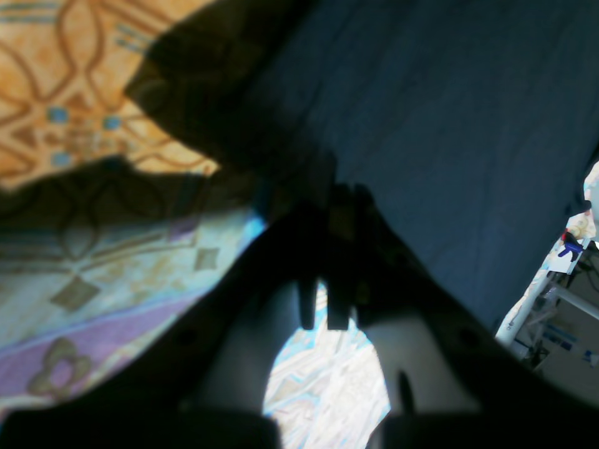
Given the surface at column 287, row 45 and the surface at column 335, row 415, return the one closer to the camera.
surface at column 287, row 45

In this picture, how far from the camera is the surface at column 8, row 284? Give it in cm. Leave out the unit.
7.7

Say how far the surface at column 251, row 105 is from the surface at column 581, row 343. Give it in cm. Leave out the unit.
241.3

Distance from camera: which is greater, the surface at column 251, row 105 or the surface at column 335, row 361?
surface at column 335, row 361

